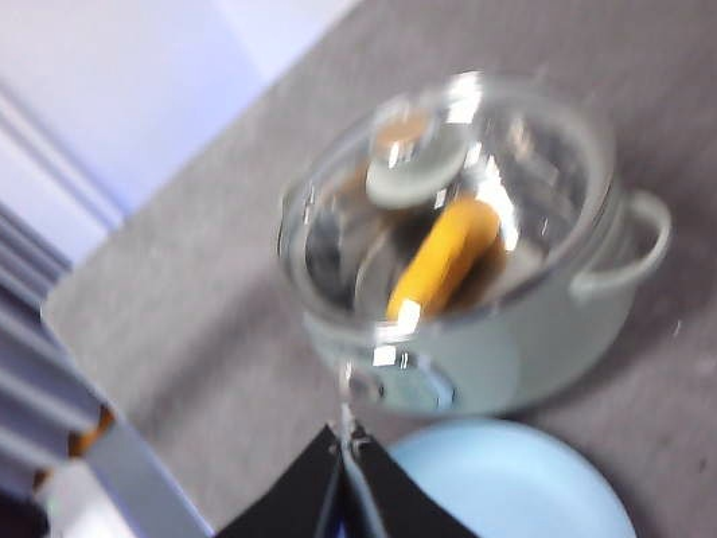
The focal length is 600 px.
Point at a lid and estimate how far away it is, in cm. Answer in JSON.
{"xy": [487, 201], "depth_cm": 50.5}
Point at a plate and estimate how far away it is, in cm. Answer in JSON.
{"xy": [505, 478], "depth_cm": 41.9}
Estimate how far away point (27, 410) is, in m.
1.540
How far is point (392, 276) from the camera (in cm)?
52.7
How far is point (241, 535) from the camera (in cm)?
8.3
